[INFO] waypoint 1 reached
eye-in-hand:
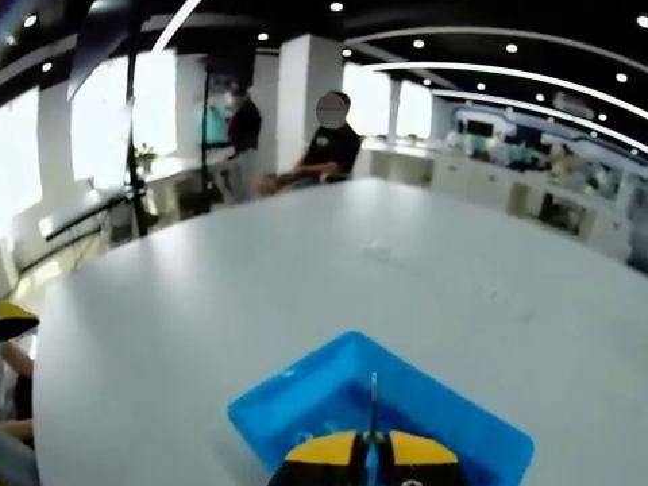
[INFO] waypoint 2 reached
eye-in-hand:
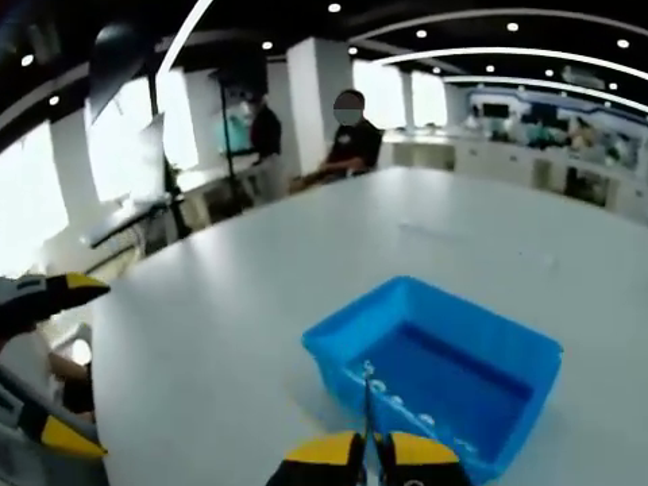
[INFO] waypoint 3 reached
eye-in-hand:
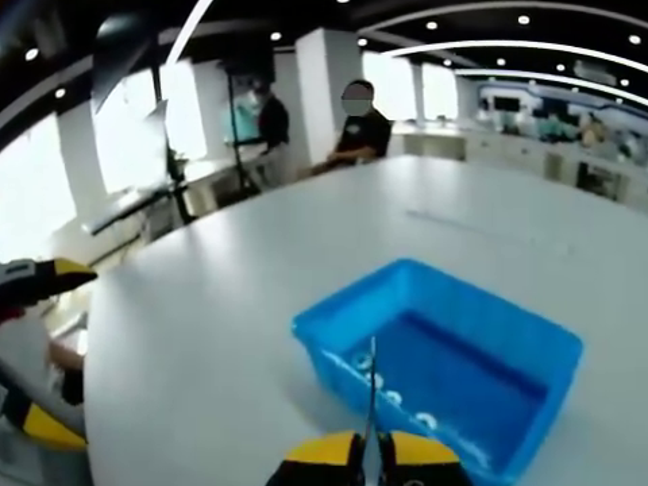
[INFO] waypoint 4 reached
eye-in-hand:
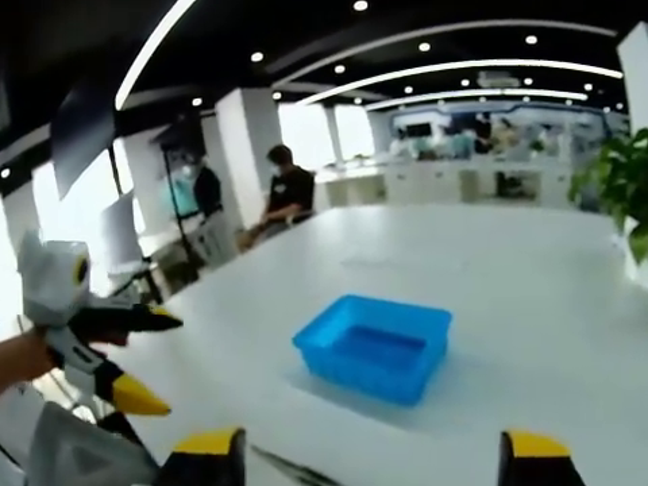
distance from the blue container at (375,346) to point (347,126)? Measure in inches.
Looks like 226.4 inches.
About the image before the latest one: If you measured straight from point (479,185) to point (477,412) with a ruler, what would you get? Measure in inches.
Roughly 24.8 inches in a straight line.
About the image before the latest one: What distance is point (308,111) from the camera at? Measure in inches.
Estimated at 155.9 inches.
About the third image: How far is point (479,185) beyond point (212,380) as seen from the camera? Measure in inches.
Point (479,185) sits 16.5 inches further back.
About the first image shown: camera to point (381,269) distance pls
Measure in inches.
About 17.3 inches.
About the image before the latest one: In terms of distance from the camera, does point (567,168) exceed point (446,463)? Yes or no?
yes
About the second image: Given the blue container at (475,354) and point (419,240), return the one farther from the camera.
point (419,240)
